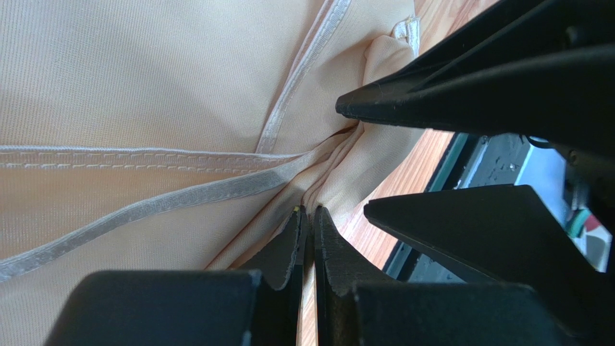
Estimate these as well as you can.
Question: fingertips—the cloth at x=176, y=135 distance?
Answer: About 7.0 cm.

